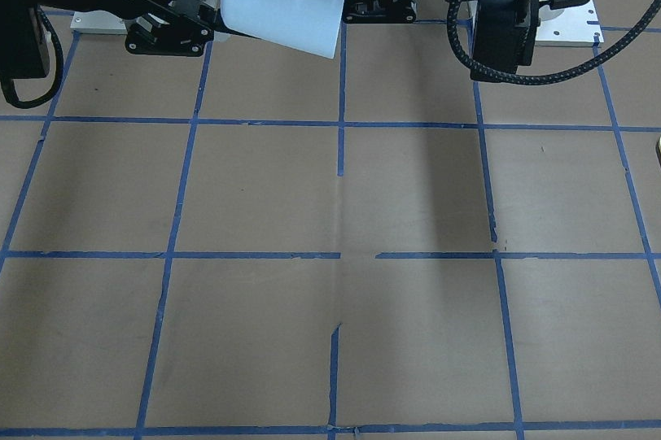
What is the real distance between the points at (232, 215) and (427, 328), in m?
0.341
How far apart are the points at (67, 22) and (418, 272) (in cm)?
79.4
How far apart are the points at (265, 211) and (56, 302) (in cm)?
31.4
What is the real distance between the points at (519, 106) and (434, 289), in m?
0.375
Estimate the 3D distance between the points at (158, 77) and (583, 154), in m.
0.748
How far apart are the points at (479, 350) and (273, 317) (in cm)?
29.3
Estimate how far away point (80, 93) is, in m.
0.982
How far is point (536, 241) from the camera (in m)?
0.877
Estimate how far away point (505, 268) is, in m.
0.855
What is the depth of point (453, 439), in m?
0.734
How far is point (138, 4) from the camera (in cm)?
40.9
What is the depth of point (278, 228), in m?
0.868
